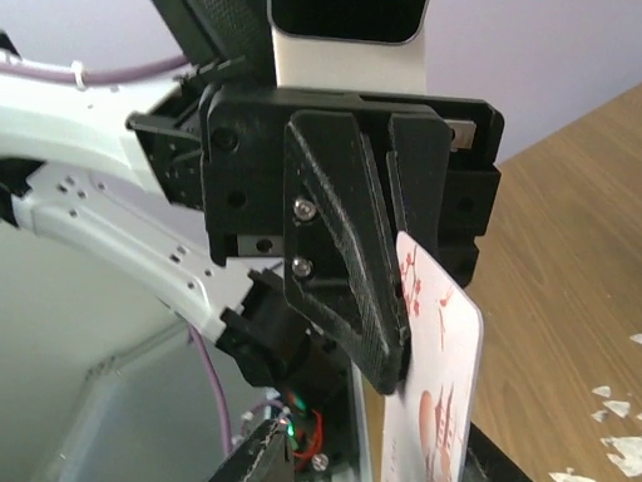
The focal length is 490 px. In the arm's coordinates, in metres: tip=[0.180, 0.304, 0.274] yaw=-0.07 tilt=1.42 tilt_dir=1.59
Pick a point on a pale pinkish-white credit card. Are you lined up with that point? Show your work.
Pale pinkish-white credit card: at (426, 417)
Going straight down, the gripper lands at: (400, 480)
Error right in the image ≈ 0.014 m
Error up in the image ≈ 0.000 m
Image right, in the arm's axes = (cos(yaw), sin(yaw)) = (cos(-0.07), sin(-0.07)) = (0.998, -0.070)
Image up, in the arm's axes = (-sin(yaw), cos(yaw)) = (0.070, 0.998)
Move = error right × image right + error up × image up = 0.014 × (0.998, -0.070) + 0.000 × (0.070, 0.998) = (0.014, -0.001) m
Goal = tip + move = (0.180, 0.304) + (0.014, -0.001) = (0.194, 0.303) m
Length of the move = √(0.014² + (-0.001)²) = 0.014 m
Lined up (within 0.02 m)? 0.014 < 0.02, so yes
